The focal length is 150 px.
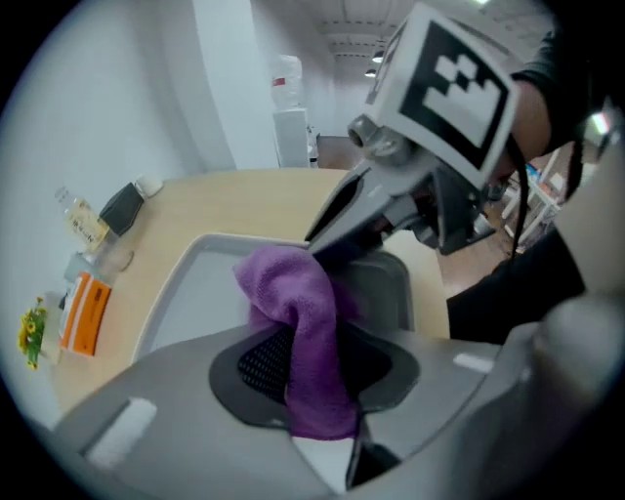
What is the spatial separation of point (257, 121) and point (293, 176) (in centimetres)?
87.4

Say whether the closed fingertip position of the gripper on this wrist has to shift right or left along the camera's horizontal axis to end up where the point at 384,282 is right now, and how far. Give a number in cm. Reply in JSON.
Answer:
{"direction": "right", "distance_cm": 6.4}

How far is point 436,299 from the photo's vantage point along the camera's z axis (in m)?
0.135

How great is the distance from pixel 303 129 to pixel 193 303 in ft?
4.495

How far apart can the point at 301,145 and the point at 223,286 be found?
136.0 cm

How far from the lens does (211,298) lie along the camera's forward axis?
0.444 feet

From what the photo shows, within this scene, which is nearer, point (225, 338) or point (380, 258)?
point (225, 338)

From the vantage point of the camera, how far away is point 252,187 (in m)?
0.293

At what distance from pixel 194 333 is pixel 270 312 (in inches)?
3.84

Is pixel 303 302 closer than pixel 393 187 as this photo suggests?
No

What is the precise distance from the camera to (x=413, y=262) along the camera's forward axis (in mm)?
166

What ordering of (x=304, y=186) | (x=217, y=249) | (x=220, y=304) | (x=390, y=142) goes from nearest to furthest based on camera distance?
(x=390, y=142), (x=220, y=304), (x=217, y=249), (x=304, y=186)

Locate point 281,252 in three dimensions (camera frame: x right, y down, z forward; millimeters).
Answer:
(-23, 4, 107)

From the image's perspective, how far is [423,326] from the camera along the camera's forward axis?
12.1 cm

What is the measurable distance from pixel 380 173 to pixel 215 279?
0.186 meters

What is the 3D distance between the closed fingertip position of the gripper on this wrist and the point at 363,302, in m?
0.043

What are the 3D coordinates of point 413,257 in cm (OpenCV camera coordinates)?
(13.3, 1.4, 17.0)

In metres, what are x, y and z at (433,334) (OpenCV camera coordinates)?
(0.126, 0.092, 0.114)

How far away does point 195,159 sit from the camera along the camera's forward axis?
626mm

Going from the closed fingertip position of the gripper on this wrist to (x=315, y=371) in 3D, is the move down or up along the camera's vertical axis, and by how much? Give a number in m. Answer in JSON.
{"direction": "down", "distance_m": 0.027}

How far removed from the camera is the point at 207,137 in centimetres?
54.3

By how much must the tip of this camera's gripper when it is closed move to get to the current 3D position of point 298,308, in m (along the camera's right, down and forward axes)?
(-0.017, -0.013, -0.018)

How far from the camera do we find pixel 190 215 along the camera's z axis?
0.256m

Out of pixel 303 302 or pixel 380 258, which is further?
pixel 380 258

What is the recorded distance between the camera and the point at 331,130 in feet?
10.228

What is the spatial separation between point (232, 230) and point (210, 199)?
146 mm

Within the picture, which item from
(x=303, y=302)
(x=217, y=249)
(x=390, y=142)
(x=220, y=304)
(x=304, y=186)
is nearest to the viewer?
(x=390, y=142)
